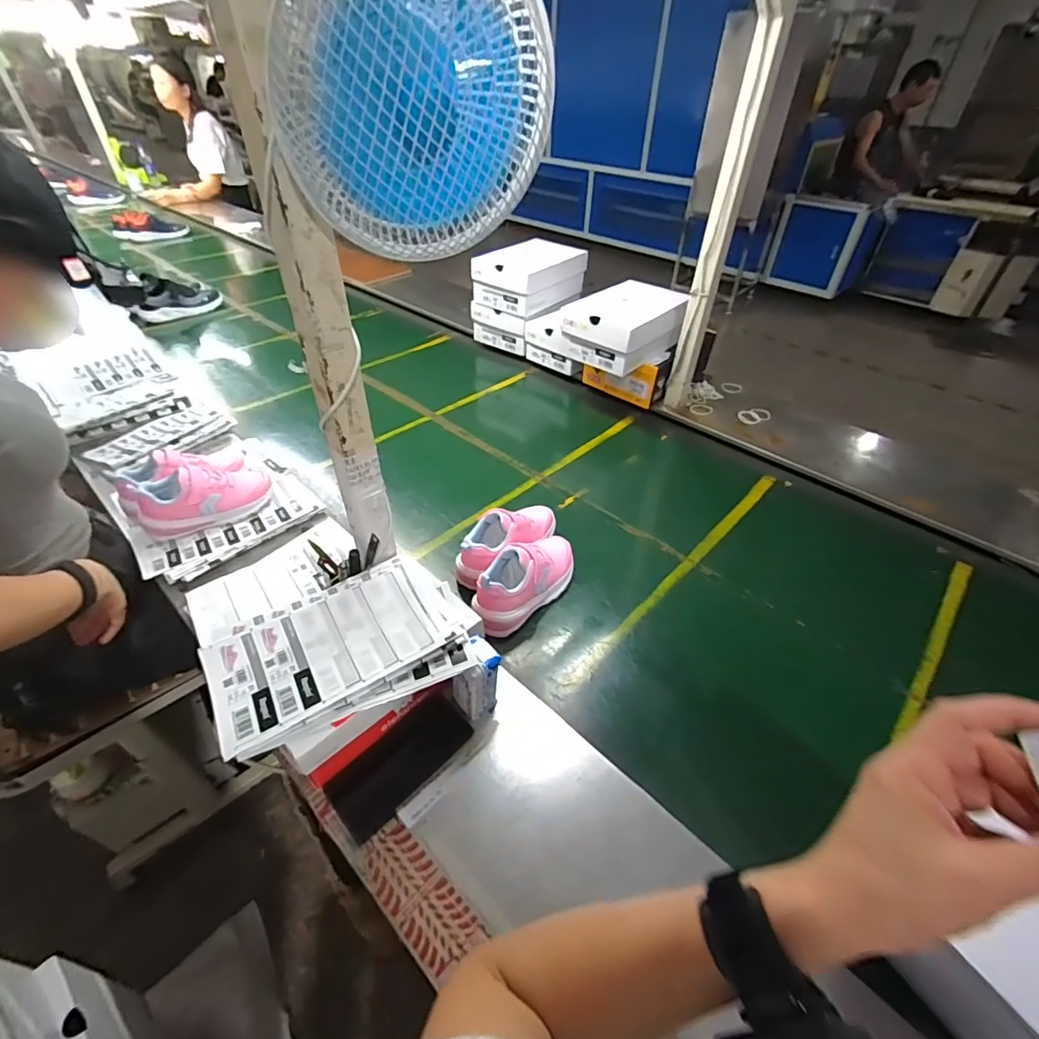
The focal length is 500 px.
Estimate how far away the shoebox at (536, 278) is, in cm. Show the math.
Edges: (473, 293), (588, 256)
True size across the line of sight ≈ 34.0 cm
Size in the image = √((588 − 473)² + (293 − 256)²) = 121 px
Depth = focal length × true size / size in the image = 500 × 34.0 / 121 = 140.5 cm
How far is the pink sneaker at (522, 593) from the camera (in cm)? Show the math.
Edges: (477, 614), (569, 542)
True size across the line of sight ≈ 18.1 cm
Size in the image = √((569 − 477)² + (614 − 542)²) = 117 px
Depth = focal length × true size / size in the image = 500 × 18.1 / 117 = 77.4 cm
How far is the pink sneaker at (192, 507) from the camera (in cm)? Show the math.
Edges: (123, 511), (272, 484)
True size across the line of sight ≈ 25.0 cm
Size in the image = √((272 − 123)² + (511 − 484)²) = 151 px
Depth = focal length × true size / size in the image = 500 × 25.0 / 151 = 82.8 cm
